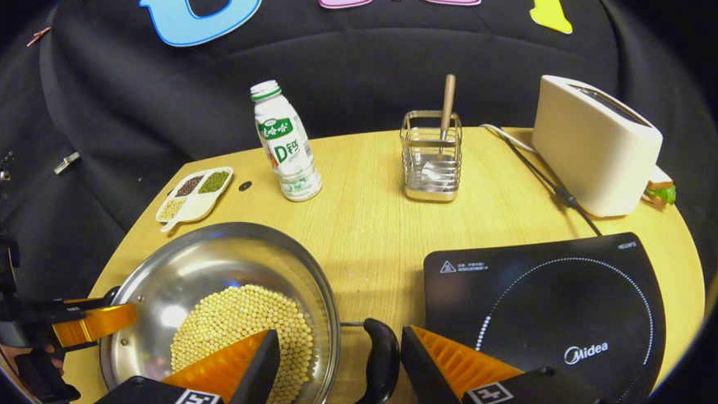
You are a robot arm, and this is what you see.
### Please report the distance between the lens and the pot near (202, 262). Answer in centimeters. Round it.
approximately 28 cm

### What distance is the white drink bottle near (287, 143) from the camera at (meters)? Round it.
approximately 0.34 m

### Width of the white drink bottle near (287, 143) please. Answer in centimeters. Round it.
approximately 7 cm

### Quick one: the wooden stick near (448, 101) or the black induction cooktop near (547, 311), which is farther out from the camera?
the wooden stick

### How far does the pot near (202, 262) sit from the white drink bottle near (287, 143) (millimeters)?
approximately 205 mm

